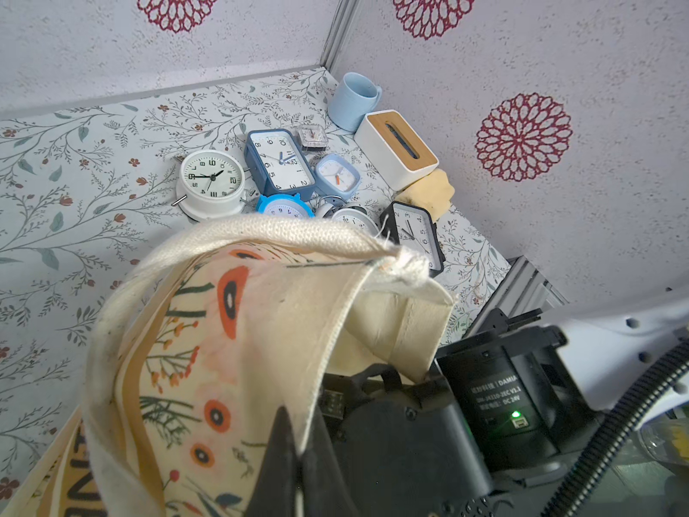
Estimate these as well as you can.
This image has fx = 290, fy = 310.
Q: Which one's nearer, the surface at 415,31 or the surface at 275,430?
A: surface at 275,430
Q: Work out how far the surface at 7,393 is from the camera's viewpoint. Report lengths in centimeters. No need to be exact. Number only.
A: 25
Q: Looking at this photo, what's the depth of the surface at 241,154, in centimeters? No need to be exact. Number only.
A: 53
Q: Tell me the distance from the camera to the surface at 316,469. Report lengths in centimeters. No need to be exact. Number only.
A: 7
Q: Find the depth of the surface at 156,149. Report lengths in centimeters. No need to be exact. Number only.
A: 45
